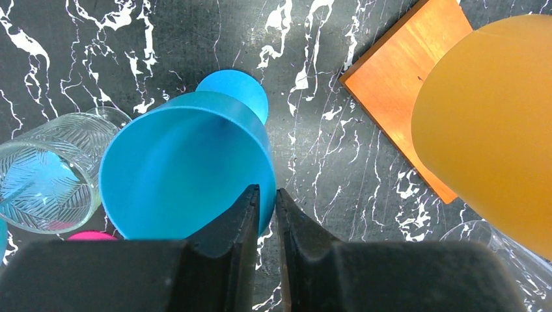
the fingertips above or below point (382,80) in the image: below
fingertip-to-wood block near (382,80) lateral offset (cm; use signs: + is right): 11.0
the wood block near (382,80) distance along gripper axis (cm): 15.0
